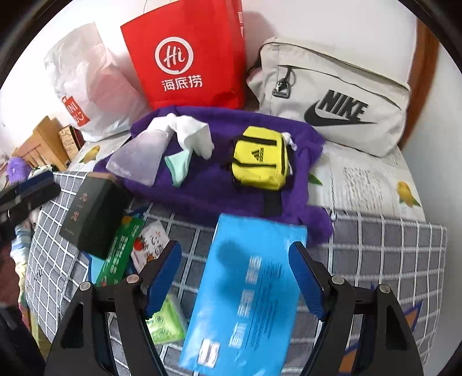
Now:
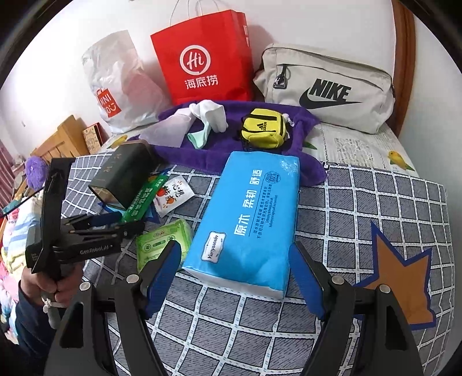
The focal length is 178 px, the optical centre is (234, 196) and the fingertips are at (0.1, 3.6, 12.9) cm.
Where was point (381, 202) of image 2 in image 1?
[385, 260]
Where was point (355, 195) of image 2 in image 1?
[360, 256]
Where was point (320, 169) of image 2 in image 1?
[326, 222]
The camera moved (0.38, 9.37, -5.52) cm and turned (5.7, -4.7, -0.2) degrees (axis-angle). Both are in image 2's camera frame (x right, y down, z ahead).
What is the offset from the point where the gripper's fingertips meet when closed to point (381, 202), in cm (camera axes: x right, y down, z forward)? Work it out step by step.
In image 1: (385, 260)
Lens distortion: too large to triangulate
Depth by eye: about 19.4 cm
Right of the camera: about 21.4 cm
Down from the camera: about 0.9 cm
From the fingertips = (right, down, depth) - fingertips = (21.4, 0.9, 19.4) - (0.1, 3.6, 12.9) = (21.3, -2.7, 6.5) cm
If I closed now, would that point be between the fingertips? no
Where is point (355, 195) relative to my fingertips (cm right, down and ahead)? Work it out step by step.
In image 1: (360, 256)
Lens distortion: too large to triangulate
Depth by eye: about 20.9 cm
Right of the camera: about 17.0 cm
Down from the camera: about -0.2 cm
From the fingertips = (right, down, depth) - fingertips = (17.0, -0.2, 20.9) - (0.1, 3.6, 12.9) = (16.9, -3.8, 8.0) cm
If I closed now, would that point be between the fingertips? no
